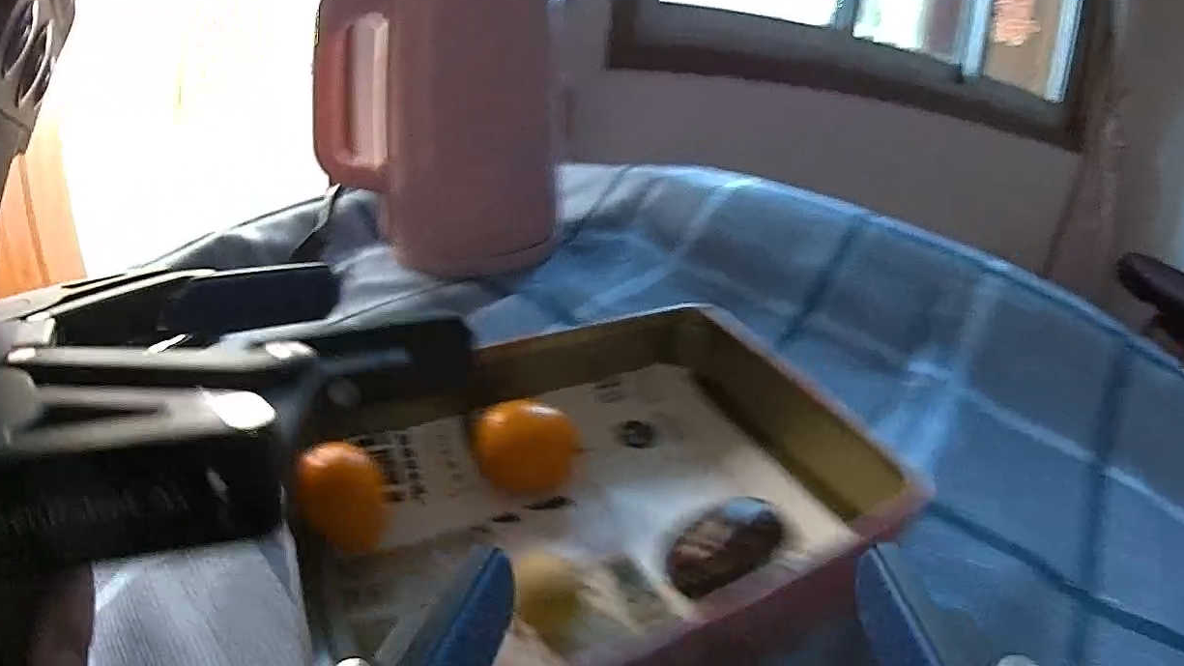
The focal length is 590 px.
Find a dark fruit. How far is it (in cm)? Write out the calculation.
Pixel: (725, 532)
Endpoints: (667, 572), (781, 515)
Span in pixels = sqrt((781 - 667)**2 + (572 - 515)**2) = 127 px
Actual span ~ 4.2 cm
Depth = focal length * actual span / span in pixels = 590 * 4.2 / 127 = 19.5 cm
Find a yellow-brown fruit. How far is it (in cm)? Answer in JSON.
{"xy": [555, 593], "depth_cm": 17.7}
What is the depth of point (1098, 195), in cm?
179.0
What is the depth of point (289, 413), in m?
0.08
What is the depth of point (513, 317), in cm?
34.3
